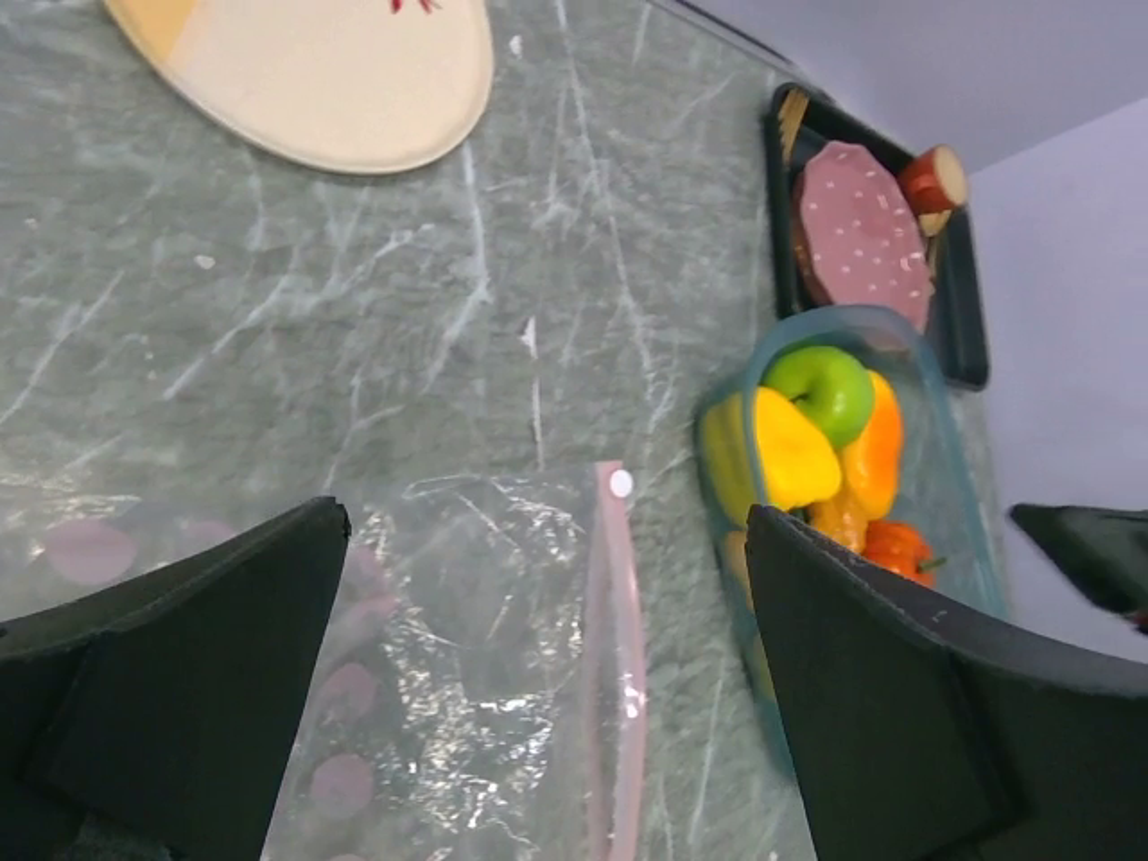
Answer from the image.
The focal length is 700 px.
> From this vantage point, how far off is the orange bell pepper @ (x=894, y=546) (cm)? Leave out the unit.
52.6
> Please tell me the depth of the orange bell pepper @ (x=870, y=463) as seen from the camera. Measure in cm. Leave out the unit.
53.6
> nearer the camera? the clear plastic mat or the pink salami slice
clear plastic mat
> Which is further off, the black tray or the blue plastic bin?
black tray
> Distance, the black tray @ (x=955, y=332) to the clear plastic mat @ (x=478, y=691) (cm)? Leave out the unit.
65.4
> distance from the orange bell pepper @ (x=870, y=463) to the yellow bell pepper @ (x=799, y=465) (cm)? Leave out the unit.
12.3
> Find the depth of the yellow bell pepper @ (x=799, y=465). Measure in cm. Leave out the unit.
44.7
